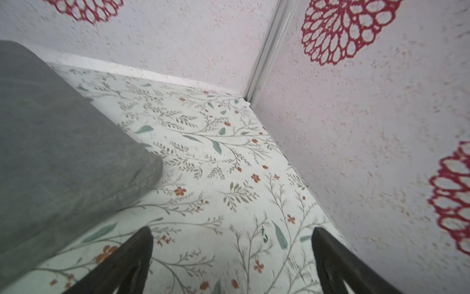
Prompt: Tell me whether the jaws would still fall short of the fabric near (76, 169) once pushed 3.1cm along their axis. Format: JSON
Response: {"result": true}

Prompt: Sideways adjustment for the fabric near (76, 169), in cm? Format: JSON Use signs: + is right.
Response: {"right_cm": -15.5}

